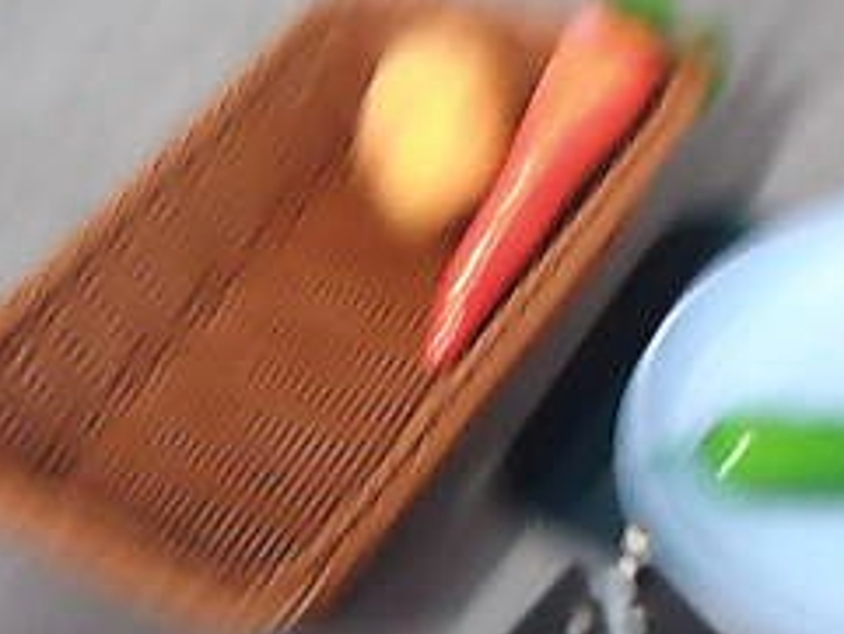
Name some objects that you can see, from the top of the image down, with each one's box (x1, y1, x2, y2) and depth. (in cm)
1. orange carrot: [424, 0, 672, 371]; 59.5 cm
2. yellow potato: [354, 14, 515, 238]; 60.2 cm

